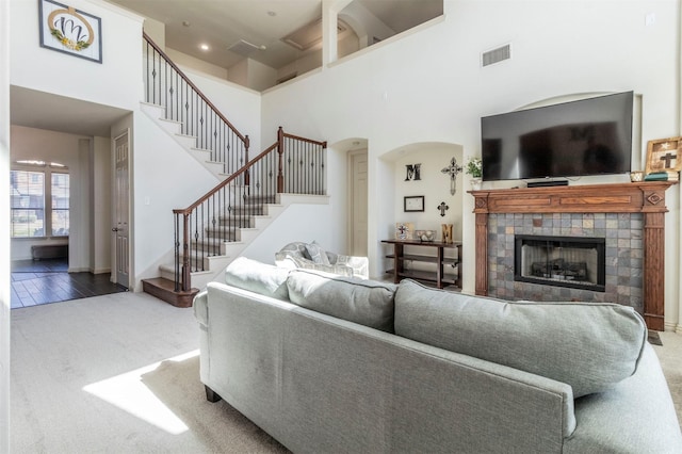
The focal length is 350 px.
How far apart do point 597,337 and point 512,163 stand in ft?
12.0

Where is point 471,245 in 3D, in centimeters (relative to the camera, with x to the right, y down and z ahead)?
(174, 25, 461)

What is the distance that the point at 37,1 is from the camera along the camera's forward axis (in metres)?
4.10

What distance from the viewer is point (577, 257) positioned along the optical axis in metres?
3.91

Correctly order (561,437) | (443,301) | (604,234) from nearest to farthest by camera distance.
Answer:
(561,437)
(443,301)
(604,234)

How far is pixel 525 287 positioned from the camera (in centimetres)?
412

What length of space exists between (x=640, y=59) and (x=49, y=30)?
661cm

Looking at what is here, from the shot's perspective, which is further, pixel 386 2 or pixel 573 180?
pixel 386 2

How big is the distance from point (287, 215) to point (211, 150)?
217cm

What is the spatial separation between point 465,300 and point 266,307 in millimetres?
913

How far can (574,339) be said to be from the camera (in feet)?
3.01

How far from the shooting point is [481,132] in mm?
4418

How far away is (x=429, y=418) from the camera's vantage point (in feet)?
3.52

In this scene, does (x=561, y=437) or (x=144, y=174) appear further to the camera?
(x=144, y=174)

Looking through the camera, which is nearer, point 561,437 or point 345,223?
point 561,437

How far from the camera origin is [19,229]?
8547 mm

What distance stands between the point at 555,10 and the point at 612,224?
2474 mm

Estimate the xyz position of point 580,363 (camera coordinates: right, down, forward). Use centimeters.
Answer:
(62, 36, 90)

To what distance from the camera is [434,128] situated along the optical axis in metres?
4.95

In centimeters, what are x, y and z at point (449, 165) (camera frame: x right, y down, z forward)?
(169, -96, 543)

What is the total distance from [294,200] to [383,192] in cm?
149

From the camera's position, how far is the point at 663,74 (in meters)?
3.34

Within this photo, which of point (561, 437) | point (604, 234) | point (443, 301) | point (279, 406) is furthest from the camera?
point (604, 234)
